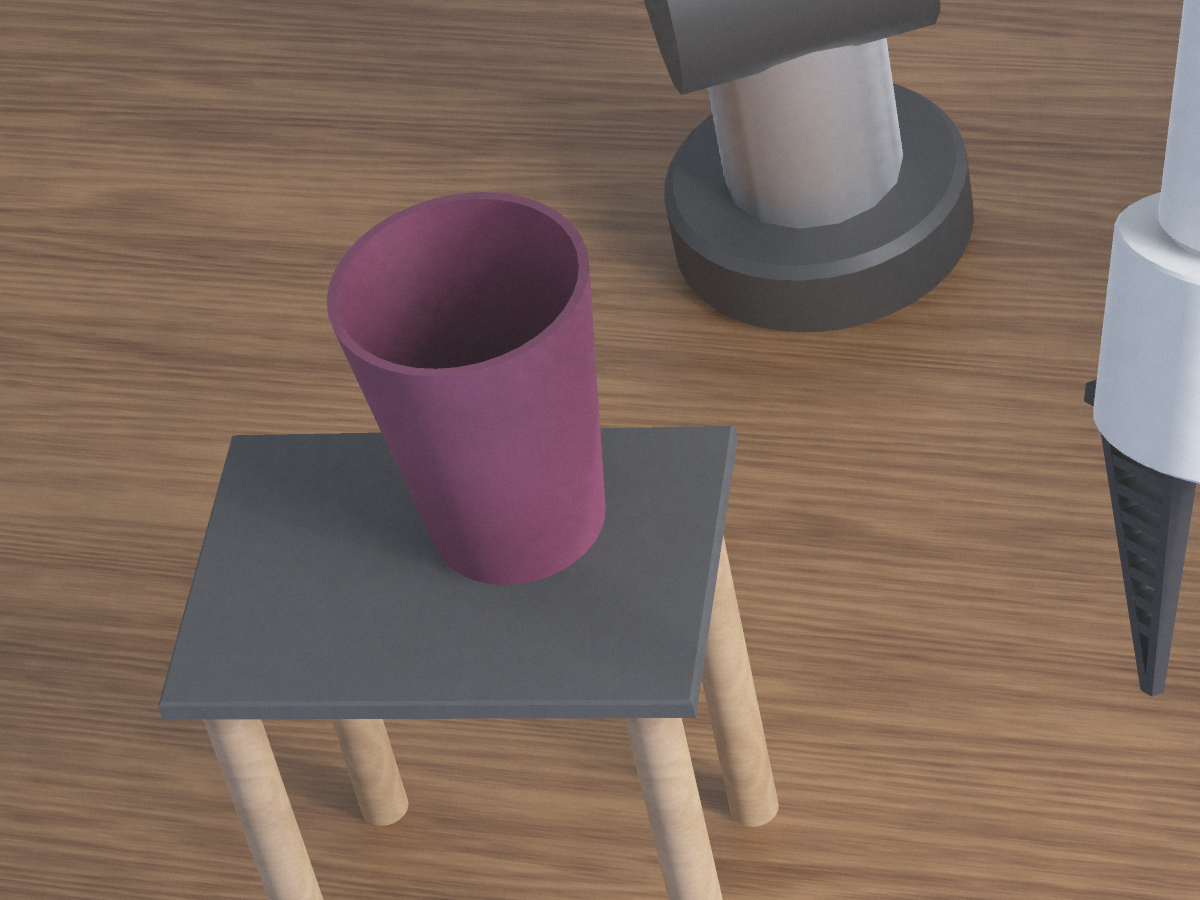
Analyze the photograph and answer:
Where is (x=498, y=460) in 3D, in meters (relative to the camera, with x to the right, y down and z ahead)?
(-0.029, 0.003, 1.121)

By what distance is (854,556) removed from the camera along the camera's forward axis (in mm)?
1393

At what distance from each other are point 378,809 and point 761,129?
0.973 ft

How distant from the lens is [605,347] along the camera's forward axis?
1491 mm

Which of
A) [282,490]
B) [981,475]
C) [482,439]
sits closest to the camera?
[482,439]

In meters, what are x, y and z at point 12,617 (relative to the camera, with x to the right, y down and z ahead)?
(-0.218, 0.062, 1.441)

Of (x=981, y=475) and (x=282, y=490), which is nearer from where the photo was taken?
(x=282, y=490)

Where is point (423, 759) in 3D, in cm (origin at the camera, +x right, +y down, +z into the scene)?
(-6.2, 10.9, 135.9)

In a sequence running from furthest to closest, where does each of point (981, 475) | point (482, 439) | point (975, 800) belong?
point (981, 475) > point (975, 800) > point (482, 439)

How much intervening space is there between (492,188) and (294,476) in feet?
1.22

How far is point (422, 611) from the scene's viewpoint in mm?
1167

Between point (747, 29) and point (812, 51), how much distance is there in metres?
0.04

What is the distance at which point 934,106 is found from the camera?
1507 millimetres

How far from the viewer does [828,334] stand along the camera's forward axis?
1.48 m

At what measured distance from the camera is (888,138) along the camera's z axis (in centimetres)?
146.0

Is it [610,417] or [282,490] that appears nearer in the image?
[282,490]

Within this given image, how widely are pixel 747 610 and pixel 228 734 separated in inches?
10.71

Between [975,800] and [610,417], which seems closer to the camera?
[975,800]

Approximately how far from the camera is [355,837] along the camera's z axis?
1339mm

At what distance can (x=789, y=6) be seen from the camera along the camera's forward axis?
1.38 metres

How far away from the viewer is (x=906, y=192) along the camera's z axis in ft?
4.83

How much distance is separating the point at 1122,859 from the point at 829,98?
1.033ft

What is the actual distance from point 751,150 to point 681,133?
0.13m
